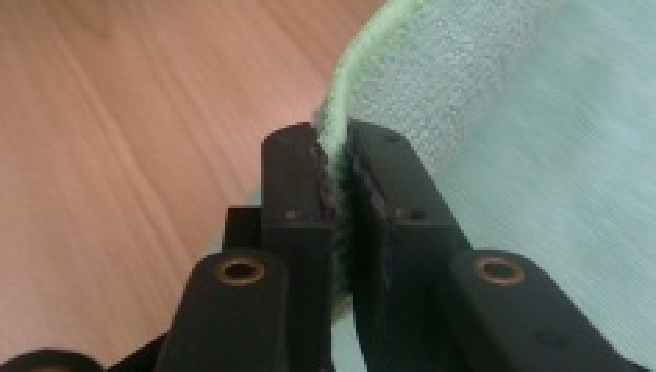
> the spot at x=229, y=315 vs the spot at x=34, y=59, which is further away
spot at x=34, y=59
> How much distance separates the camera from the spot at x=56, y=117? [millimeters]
192
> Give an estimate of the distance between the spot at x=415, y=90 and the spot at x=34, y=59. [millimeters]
141
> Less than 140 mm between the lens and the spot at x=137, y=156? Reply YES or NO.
NO
